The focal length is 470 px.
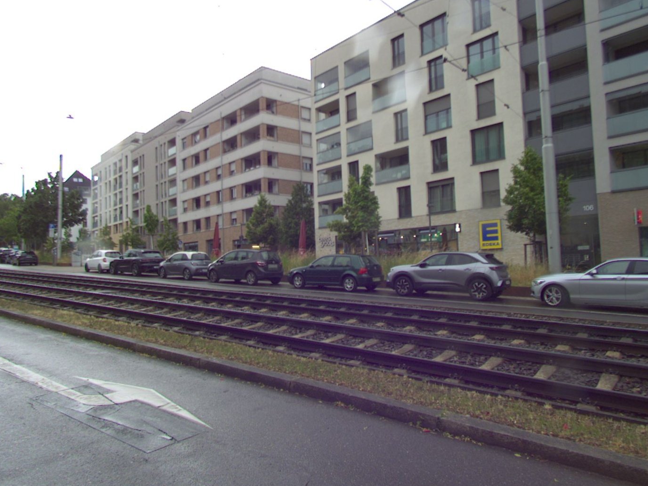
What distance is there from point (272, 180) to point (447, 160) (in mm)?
23509

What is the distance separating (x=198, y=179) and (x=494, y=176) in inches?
1677

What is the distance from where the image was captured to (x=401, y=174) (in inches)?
1427

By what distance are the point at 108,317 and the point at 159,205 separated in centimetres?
6397

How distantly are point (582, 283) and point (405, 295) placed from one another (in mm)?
5358

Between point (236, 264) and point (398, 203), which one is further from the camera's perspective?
point (398, 203)

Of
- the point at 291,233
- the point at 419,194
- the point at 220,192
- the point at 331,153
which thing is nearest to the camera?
the point at 419,194

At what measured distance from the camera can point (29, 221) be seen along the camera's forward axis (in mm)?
45560

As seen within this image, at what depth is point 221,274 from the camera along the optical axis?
2200 centimetres

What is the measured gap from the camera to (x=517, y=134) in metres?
29.8

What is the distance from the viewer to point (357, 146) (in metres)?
39.5

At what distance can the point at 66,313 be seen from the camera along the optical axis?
31.2 feet

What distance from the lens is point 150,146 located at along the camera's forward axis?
240 feet

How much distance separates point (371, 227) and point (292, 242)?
25.8m

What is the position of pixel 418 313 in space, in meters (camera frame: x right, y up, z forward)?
(2.14, -1.55, 11.01)

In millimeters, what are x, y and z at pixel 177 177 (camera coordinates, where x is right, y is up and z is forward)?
(-20855, 9052, 65416)

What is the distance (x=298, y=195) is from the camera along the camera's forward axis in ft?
159

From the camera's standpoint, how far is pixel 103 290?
54.7 ft

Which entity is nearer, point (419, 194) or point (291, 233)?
point (419, 194)

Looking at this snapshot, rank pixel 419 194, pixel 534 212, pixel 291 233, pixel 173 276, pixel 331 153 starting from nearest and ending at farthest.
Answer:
pixel 534 212
pixel 173 276
pixel 419 194
pixel 331 153
pixel 291 233

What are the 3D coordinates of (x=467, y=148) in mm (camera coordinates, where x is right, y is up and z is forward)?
(9513, 6174, 32277)

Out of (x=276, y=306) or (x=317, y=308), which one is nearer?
(x=317, y=308)

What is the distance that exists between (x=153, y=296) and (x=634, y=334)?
40.4ft
